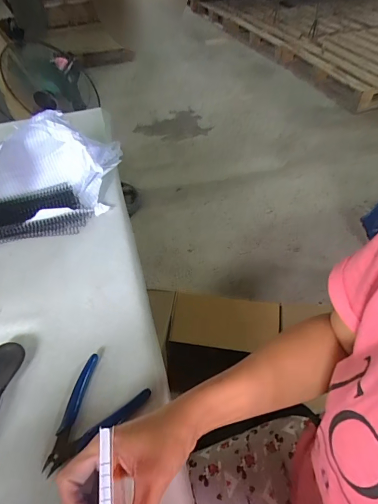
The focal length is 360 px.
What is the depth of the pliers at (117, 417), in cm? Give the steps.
Edges: (43, 471), (150, 390)
Physical span parallel to the image plane ~ 14.4 cm
Span in the image = sqrt((150 - 43)**2 + (471 - 390)**2) = 134 px
Distance = focal length * physical span / span in the image = 360 * 14.4 / 134 = 38.7 cm
